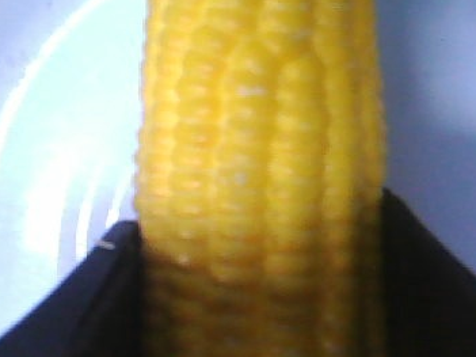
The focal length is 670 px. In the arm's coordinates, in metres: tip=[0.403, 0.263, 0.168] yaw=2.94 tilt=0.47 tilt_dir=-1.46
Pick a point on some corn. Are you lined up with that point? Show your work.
Corn: pixel (261, 158)
Spot straight below the gripper: (269, 268)
Gap right in the picture ≈ 0.002 m
Gap up in the picture ≈ 0.020 m
Picture right, in the arm's axes = (cos(yaw), sin(yaw)) = (cos(2.94), sin(2.94)) = (-0.980, 0.200)
Picture up, in the arm's axes = (-sin(yaw), cos(yaw)) = (-0.200, -0.980)
Move = gap right × picture right + gap up × picture up = 0.002 × (-0.980, 0.200) + 0.020 × (-0.200, -0.980) = (-0.006, -0.019) m
Goal = tip + move = (0.403, 0.263) + (-0.006, -0.019) = (0.397, 0.244) m
Length of the move = √((-0.006)² + (-0.019)²) = 0.01992 m
Lined up (within 0.02 m)? 0.01992 < 0.02, so yes
